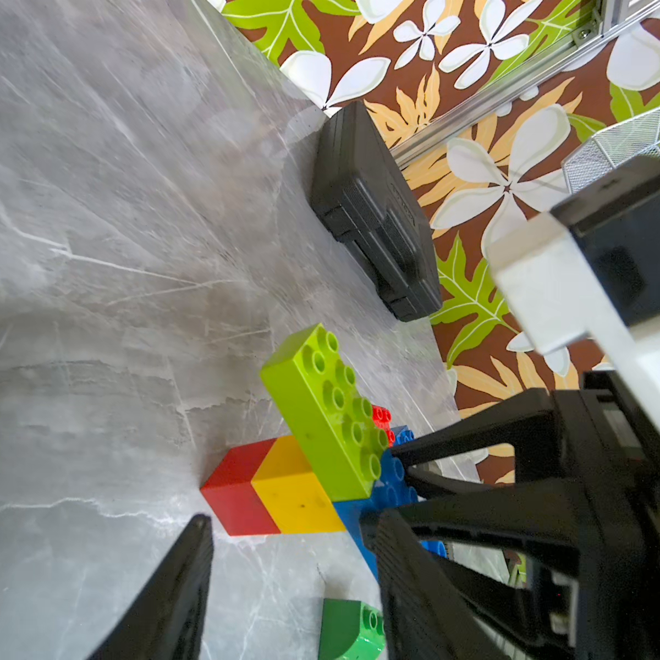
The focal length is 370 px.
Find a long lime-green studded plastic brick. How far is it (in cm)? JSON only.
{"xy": [309, 381], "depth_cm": 14.1}
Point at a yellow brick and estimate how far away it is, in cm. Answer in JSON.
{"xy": [287, 487], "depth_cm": 16.7}
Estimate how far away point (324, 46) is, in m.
0.51
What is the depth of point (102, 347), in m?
0.18
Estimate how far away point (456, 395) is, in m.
0.70
